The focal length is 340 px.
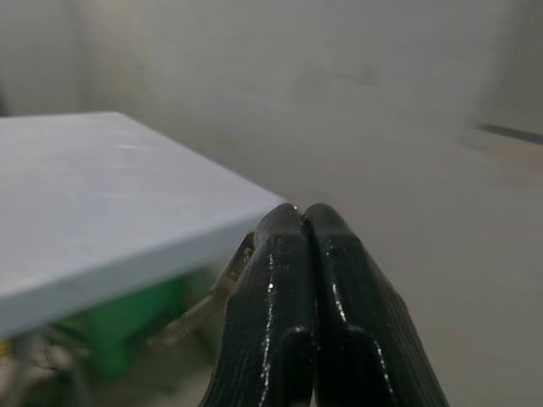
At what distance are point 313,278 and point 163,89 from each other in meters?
0.800

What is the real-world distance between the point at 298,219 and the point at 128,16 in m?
0.868

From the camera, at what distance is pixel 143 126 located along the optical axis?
0.763 metres

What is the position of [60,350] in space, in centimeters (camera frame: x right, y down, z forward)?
(-50.0, 36.0, 81.8)

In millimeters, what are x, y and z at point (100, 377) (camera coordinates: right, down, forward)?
(-445, 468, 899)

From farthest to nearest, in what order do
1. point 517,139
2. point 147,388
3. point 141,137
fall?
1. point 147,388
2. point 141,137
3. point 517,139

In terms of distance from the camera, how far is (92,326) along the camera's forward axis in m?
0.815

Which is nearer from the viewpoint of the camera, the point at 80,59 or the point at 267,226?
the point at 267,226

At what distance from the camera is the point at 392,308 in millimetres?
62

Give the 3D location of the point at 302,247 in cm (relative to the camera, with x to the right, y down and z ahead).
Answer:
(0.7, 1.0, 7.1)

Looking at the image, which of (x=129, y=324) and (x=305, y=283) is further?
(x=129, y=324)

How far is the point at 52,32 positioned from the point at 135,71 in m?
0.326

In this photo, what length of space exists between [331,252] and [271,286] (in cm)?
1.5

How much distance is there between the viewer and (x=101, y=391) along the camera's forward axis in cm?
87.2

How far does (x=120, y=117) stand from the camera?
776mm

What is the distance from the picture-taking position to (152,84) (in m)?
0.784

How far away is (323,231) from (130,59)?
0.853 metres

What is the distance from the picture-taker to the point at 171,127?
78.5cm

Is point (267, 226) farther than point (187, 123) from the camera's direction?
No

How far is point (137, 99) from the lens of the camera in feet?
2.632

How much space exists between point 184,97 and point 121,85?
0.170 meters

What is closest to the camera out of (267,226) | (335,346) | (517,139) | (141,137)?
(335,346)

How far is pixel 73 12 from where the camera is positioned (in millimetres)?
827
